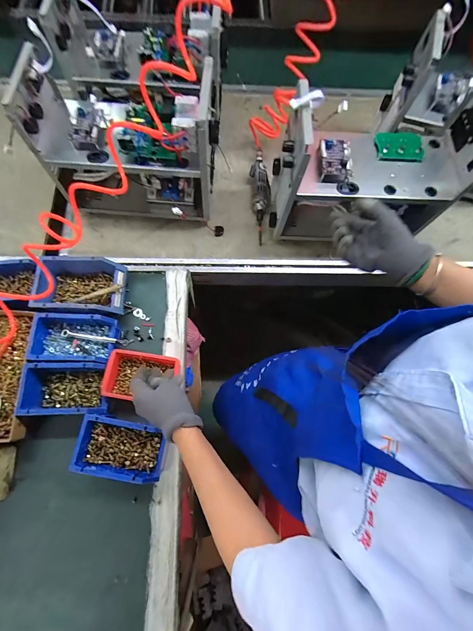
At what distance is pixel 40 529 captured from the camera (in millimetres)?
479

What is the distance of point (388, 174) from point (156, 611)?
980mm

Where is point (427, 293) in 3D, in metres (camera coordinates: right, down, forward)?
(0.285, -0.031, 0.429)

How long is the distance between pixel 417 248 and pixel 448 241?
50.3cm

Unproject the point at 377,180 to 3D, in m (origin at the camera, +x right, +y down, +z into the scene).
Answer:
(0.298, -0.288, 0.620)

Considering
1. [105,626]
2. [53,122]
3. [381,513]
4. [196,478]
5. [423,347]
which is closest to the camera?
[381,513]

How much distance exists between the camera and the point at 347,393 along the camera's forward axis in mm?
262

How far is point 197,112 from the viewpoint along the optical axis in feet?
1.753

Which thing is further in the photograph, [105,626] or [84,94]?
[84,94]

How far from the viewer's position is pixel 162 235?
73.8 centimetres

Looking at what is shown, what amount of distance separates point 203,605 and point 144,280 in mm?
1151

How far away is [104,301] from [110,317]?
54mm

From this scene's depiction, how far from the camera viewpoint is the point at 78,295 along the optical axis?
0.618 m

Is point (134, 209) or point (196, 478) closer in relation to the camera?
point (196, 478)

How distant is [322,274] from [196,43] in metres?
0.592

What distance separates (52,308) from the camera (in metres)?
0.548

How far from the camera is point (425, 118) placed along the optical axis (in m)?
0.696

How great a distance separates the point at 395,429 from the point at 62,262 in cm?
67.4

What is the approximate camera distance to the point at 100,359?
1.765ft

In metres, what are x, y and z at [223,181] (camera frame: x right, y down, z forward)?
(-0.047, -0.400, 0.837)

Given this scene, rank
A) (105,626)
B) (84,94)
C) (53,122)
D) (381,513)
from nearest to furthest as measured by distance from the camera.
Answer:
(381,513) < (105,626) < (53,122) < (84,94)

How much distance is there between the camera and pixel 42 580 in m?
0.451

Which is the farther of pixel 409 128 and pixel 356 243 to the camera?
pixel 409 128
